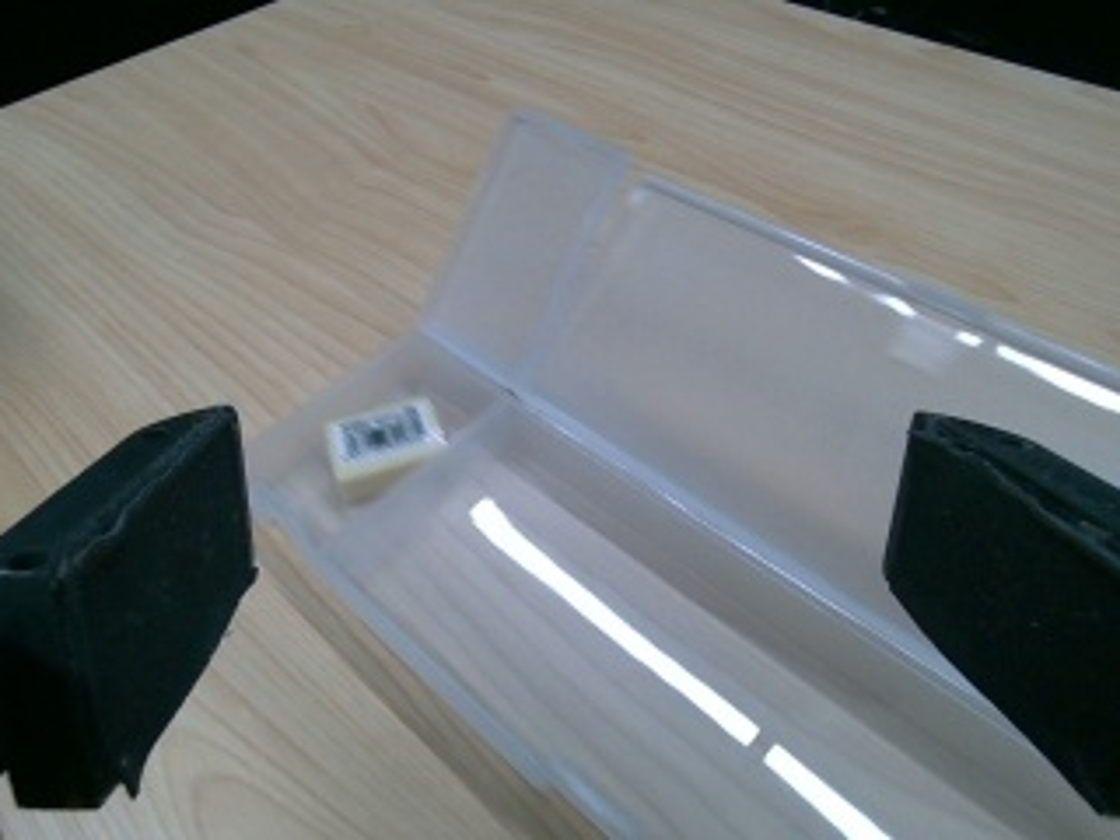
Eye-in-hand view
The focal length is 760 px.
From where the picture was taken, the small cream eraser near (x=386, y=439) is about 21.8cm away.
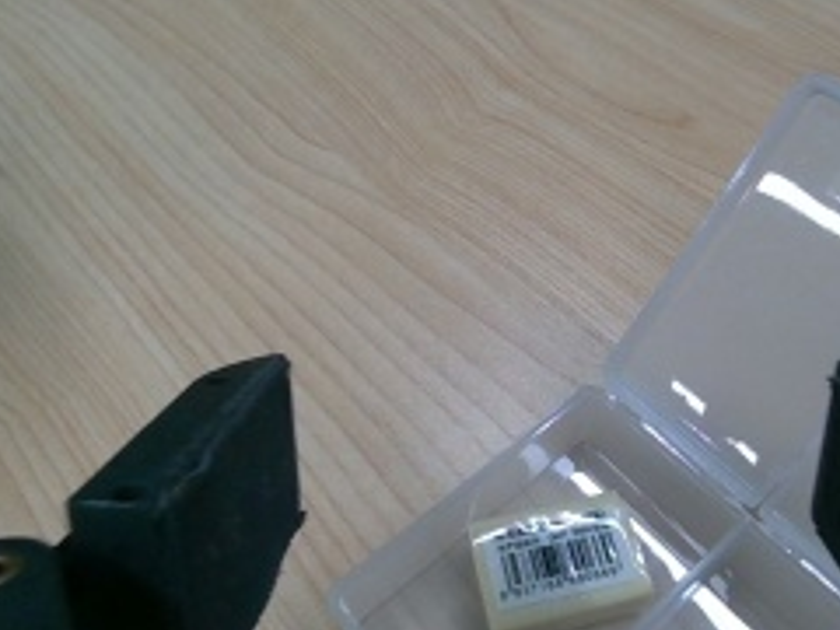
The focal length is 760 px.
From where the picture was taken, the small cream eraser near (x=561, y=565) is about 14.8cm away.
